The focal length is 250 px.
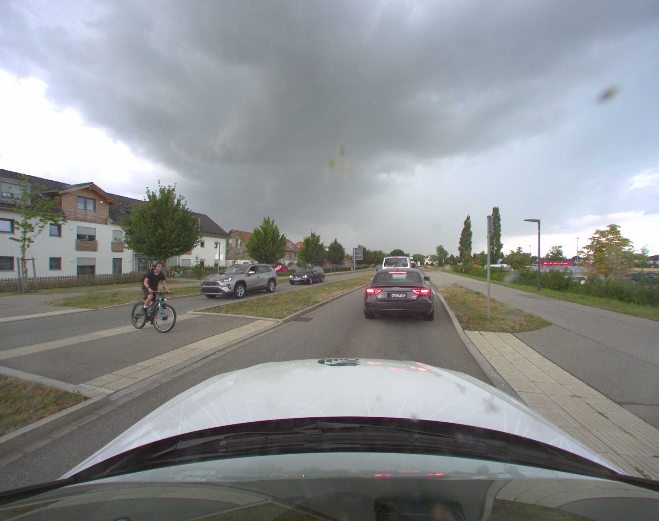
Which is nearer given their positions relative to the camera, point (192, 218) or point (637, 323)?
point (637, 323)

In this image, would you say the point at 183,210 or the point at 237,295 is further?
the point at 183,210

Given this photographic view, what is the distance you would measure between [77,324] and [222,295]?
5.29 metres

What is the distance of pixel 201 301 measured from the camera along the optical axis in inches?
438

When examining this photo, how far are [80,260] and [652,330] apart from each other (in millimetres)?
35939

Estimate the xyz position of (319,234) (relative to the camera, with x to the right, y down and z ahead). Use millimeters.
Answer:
(-1530, -3948, 39991)

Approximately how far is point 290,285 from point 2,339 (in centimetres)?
1482

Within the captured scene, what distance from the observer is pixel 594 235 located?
1750 cm

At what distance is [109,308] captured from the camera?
31.8 ft

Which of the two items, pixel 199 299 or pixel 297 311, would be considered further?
pixel 199 299

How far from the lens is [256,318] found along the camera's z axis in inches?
282

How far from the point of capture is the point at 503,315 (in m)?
6.60

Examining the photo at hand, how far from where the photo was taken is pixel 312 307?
28.7ft

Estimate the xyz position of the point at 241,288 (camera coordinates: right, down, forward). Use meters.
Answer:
(-4.12, 1.29, 12.06)

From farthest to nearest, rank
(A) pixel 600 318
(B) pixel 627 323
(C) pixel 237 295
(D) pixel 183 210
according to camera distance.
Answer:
(D) pixel 183 210, (C) pixel 237 295, (A) pixel 600 318, (B) pixel 627 323

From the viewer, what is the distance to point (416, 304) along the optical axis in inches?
232

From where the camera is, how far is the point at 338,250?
50010 millimetres

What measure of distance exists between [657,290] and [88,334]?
64.3 feet

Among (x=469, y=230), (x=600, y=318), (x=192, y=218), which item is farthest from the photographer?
(x=469, y=230)

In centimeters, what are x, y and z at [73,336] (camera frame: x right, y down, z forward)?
(-564, 165, 572)

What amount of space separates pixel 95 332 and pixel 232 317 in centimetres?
293

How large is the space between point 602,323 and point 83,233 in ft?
116

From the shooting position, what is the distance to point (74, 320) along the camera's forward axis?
24.4 feet
